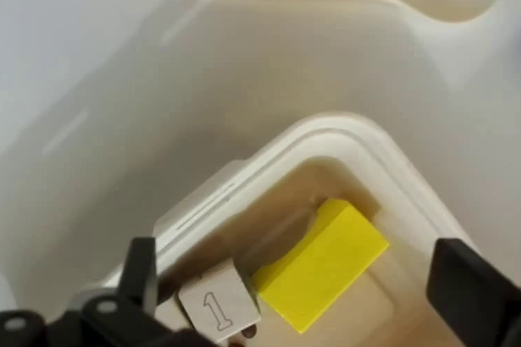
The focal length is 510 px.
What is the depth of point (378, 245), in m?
0.237
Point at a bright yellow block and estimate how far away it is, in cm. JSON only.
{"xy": [304, 280], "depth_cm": 23.7}
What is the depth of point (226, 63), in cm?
26.1
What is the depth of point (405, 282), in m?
0.271
